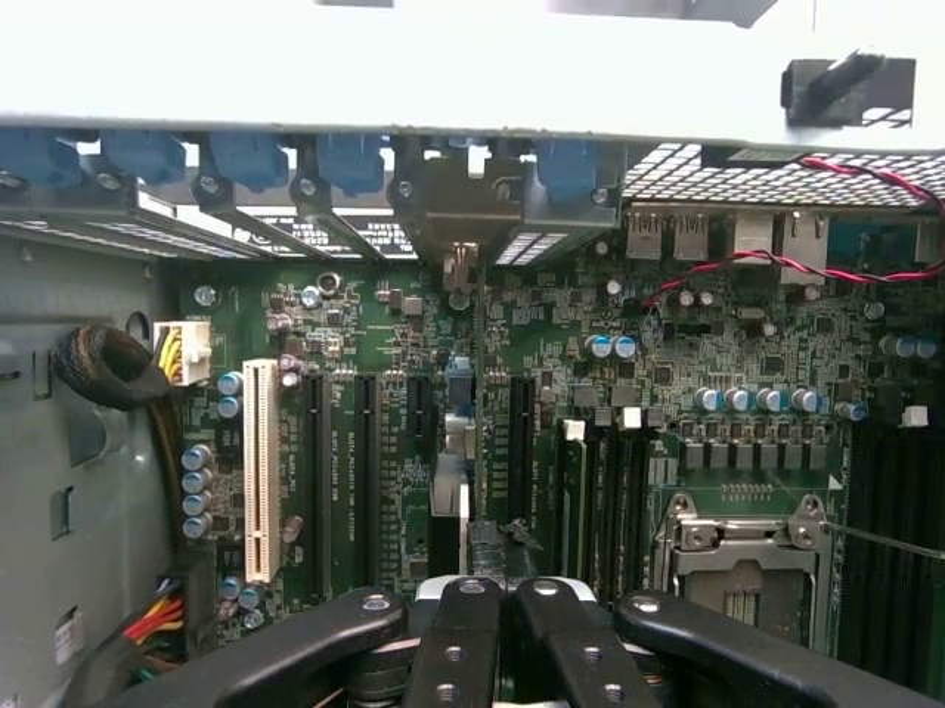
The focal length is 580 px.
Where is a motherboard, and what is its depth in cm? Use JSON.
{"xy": [572, 419], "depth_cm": 23.6}
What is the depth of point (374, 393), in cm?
22.4
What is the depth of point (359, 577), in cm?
23.4
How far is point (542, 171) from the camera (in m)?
0.112
